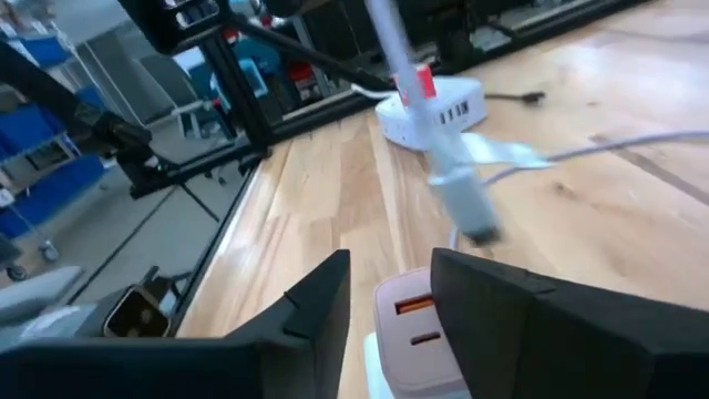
Estimate the left/right move needed to align the gripper with the pink charger at 420,326. Reply in plain English.

Just about 0.008 meters to the right.

In the wrist cam, what up/down offset separates the end effector's pointing axis from the pink charger at 420,326? Reply in plain English.

Nudge it 0.012 meters down.

